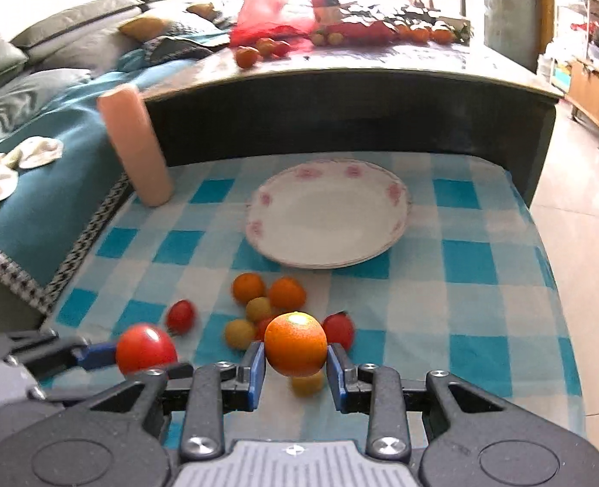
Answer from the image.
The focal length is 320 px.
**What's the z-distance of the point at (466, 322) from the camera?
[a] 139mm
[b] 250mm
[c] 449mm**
[b]

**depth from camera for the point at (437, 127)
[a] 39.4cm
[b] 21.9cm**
[a]

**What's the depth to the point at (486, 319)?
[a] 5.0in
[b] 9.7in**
[b]

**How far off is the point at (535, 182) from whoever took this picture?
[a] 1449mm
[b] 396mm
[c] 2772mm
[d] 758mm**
[b]

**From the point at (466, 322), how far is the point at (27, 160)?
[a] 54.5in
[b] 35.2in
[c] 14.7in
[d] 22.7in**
[d]

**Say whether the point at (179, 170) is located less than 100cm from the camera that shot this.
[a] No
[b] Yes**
[b]

